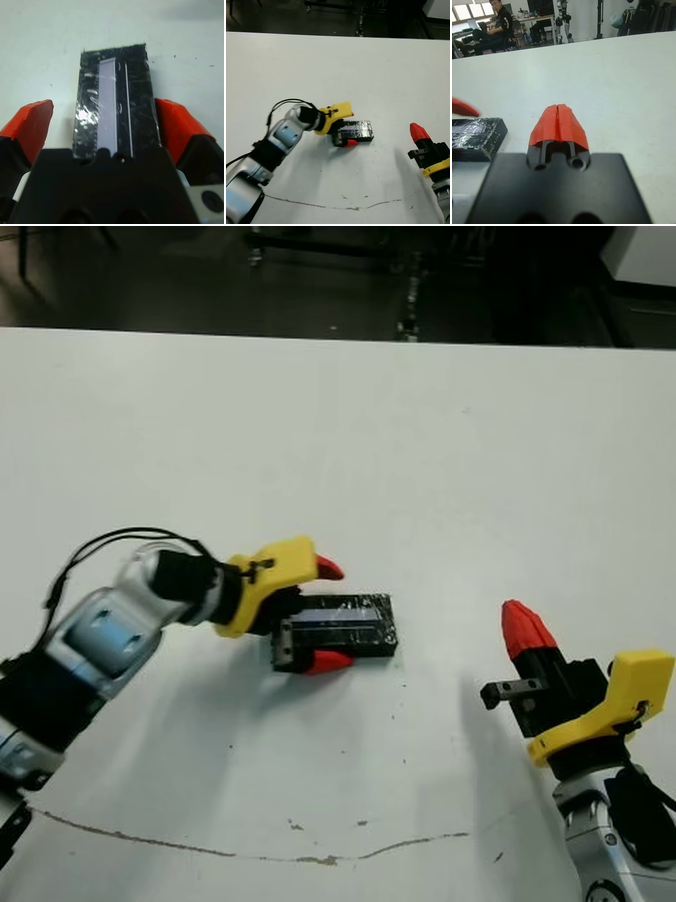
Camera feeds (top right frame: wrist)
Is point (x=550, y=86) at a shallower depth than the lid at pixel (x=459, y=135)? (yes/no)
No.

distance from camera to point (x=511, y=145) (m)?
Approx. 0.17 metres.

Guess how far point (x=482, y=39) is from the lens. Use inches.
Approx. 93 inches.

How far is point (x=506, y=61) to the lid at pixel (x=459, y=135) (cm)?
Approx. 42 centimetres.

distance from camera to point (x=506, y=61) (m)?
Approx. 0.51 metres.

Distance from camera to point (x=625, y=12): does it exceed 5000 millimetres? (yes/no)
No.

